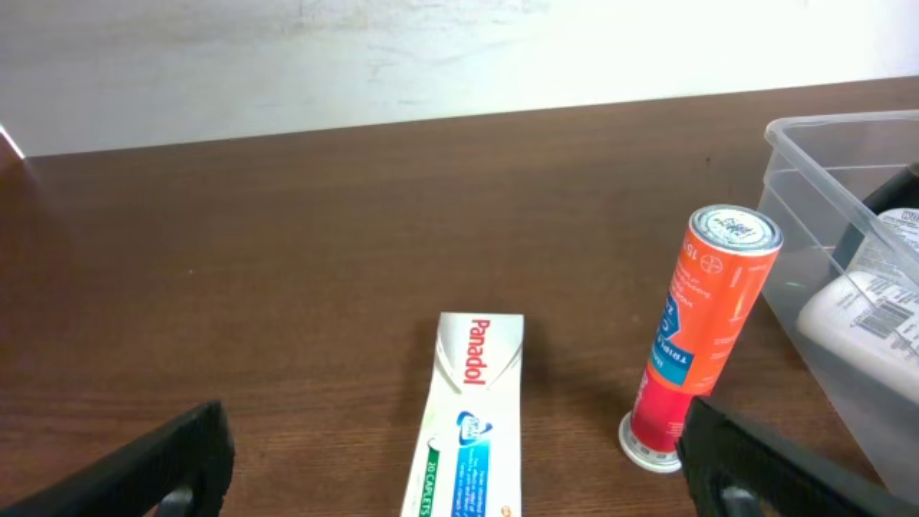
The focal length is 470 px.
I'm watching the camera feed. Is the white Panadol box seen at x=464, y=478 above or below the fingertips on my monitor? In the photo, the white Panadol box seen at x=464, y=478 is below the fingertips.
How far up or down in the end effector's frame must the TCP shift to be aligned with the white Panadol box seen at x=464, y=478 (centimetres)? The gripper should go 10 cm down.
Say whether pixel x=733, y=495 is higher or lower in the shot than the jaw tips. Pixel x=733, y=495 is lower in the shot.
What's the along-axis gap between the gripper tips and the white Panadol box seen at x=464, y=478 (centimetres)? The white Panadol box seen at x=464, y=478: 7 cm.
